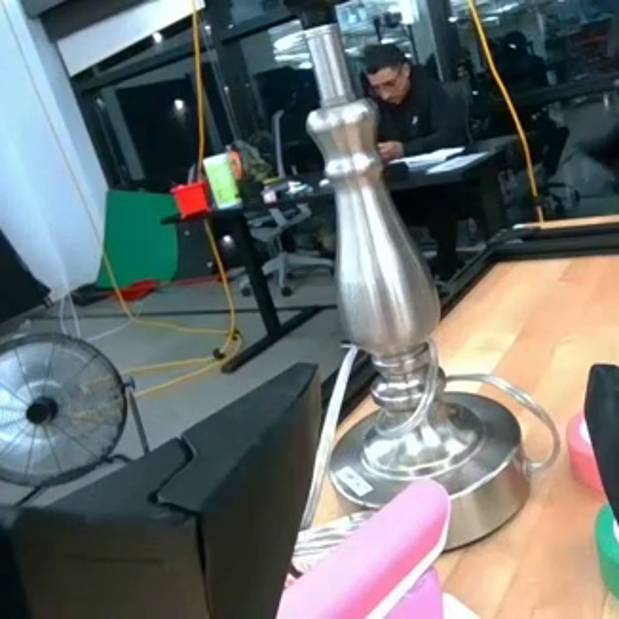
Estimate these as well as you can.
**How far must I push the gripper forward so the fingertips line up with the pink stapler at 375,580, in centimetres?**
Roughly 9.3cm

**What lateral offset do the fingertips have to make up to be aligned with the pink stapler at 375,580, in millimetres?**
18mm left

